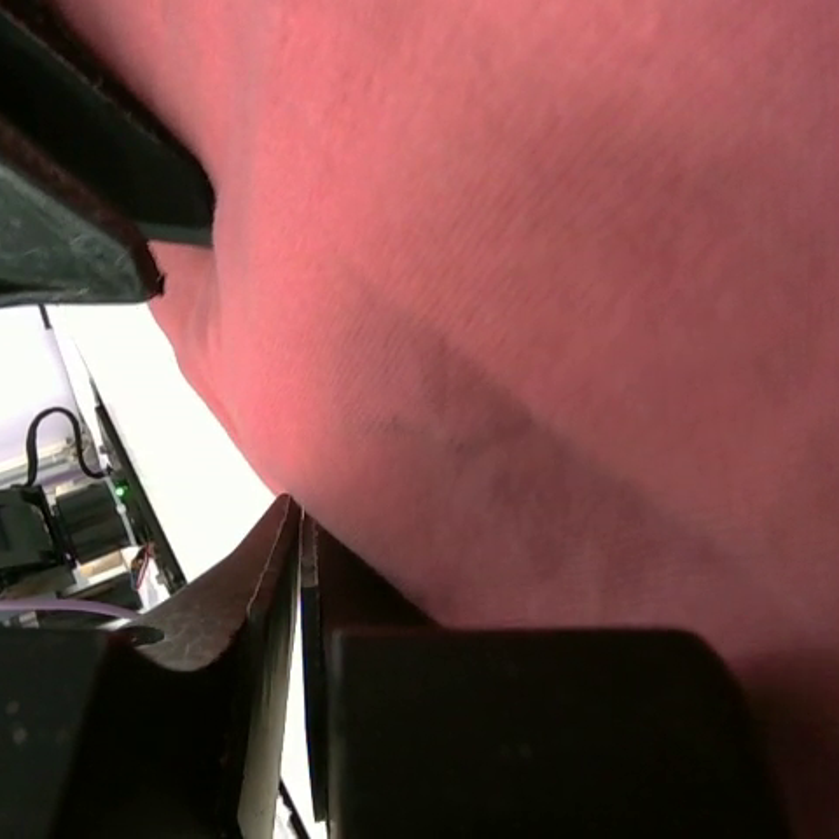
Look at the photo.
I need to center on the cloth at pixel (535,306). Shift left or right?
Answer:
Right
What is the depth value of the cloth at pixel (535,306)? (in cm)
Answer:
7.3 centimetres
